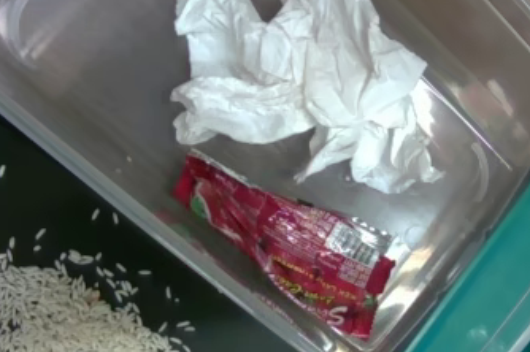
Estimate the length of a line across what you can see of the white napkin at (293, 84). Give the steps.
Actual span ≈ 13.3 cm
Endpoints: (172, 97), (423, 71)
Apparent span = sqrt((423 - 172)^2 + (97 - 71)^2) = 252 px
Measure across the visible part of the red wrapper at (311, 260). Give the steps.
Actual span ≈ 11.8 cm
Endpoints: (194, 212), (383, 290)
Apparent span = sqrt((383 - 194)^2 + (290 - 212)^2) = 204 px
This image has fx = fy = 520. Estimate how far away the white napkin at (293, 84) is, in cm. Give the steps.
Depth = focal length * actual span / apparent span = 520 * 13.3 / 252 = 27.4 cm
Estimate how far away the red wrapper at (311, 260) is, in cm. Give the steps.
Depth = focal length * actual span / apparent span = 520 * 11.8 / 204 = 30.1 cm
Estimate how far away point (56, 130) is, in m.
0.264
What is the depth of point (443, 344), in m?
0.339
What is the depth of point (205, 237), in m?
0.287
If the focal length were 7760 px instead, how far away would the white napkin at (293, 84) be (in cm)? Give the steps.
Depth = focal length * actual span / apparent span = 7760 * 13.3 / 252 = 409.6 cm
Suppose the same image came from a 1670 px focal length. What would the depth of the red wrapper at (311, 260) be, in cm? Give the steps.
Depth = focal length * actual span / apparent span = 1670 * 11.8 / 204 = 96.6 cm
